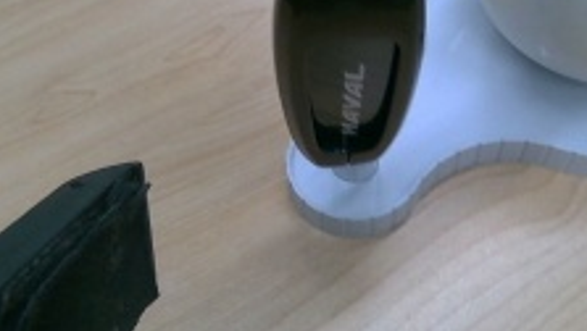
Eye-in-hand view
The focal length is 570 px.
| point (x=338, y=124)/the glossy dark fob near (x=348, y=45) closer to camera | The glossy dark fob near (x=348, y=45). |
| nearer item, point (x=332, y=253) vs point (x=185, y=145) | Point (x=332, y=253). |
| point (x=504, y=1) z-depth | 227 mm. |
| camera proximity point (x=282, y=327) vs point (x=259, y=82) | Point (x=282, y=327). |
